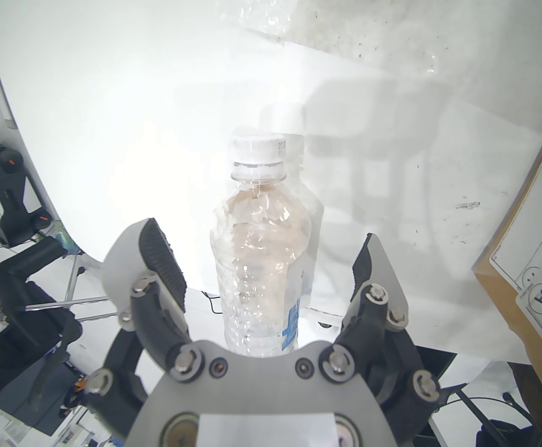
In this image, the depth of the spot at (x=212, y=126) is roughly 14.2 centimetres.
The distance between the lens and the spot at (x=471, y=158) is 10.7 centimetres.
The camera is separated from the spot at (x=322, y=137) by 12.6 centimetres.
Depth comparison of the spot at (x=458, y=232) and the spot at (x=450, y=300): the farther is the spot at (x=450, y=300).
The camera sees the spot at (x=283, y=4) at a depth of 9.8 centimetres.
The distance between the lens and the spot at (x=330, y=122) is 12.0 centimetres.
